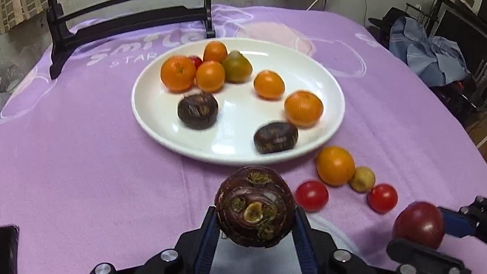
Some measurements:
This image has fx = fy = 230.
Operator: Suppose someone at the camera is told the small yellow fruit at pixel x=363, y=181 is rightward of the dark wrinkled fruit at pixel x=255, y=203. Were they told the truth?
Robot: Yes
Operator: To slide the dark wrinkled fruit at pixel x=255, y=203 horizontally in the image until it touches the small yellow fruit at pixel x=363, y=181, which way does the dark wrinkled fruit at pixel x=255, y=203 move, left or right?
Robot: Right
